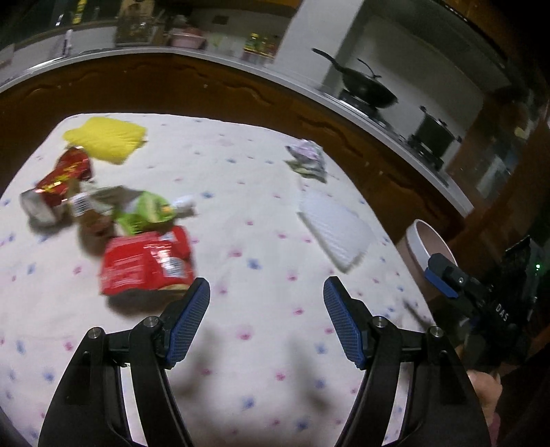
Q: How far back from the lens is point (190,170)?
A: That's 285 millimeters.
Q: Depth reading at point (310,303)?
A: I'd say 208 millimeters.
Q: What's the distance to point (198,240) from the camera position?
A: About 212 millimeters from the camera.
